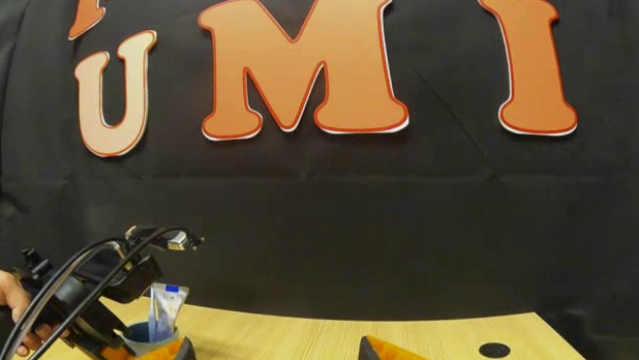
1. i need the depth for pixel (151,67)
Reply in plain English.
Estimated at 58.7 centimeters.
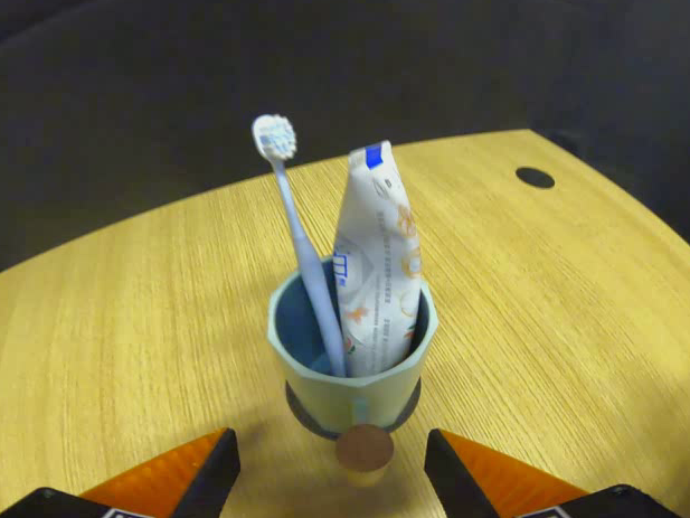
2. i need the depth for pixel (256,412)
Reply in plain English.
Estimated at 22.3 centimeters.
